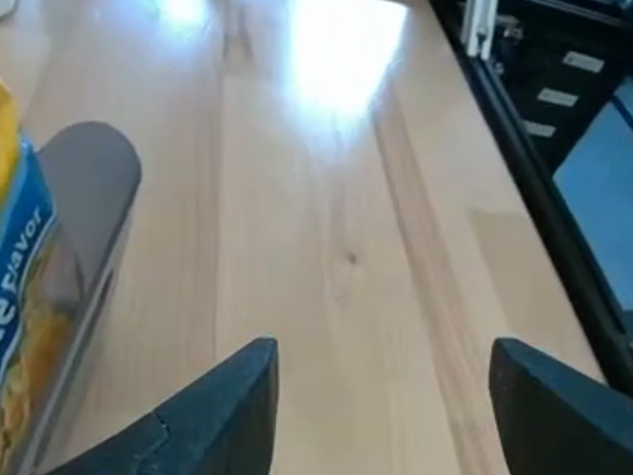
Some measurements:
Operator: What is the distance between the camera and the spot at (x=626, y=196) in cm?
Robot: Around 215cm.
Operator: Is the spot at (x=608, y=243) less than 100cm away from where the picture was taken? Write 1 for yes and 0 for no.
Robot: 0
Operator: What depth would a depth sensor at the camera report for the spot at (x=223, y=354) in cm?
Robot: Around 23cm.
Operator: the spot at (x=15, y=348) or the spot at (x=126, y=369) nearer to camera
Robot: The spot at (x=15, y=348).
Operator: Looking at this photo, what's the depth of the spot at (x=403, y=212) in cm?
Robot: Around 33cm.
Operator: What's the as-the-crow-flies distance from the spot at (x=403, y=212) to the spot at (x=15, y=348) in cm?
Robot: Around 22cm.
Operator: What distance is the spot at (x=521, y=435) from the camera at in cm?
Robot: Around 9cm.
